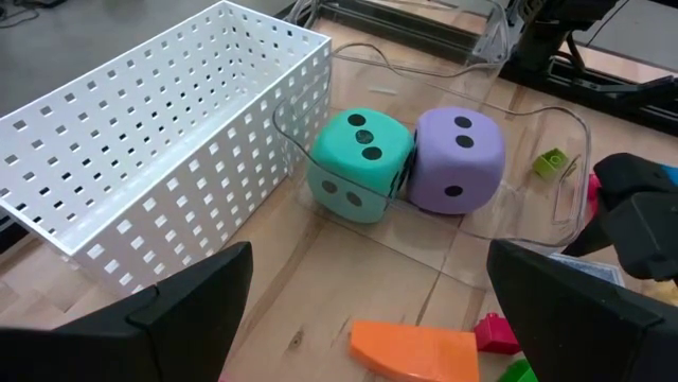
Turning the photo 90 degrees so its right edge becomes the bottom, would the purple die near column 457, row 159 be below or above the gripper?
below

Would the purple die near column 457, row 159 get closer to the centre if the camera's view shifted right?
yes

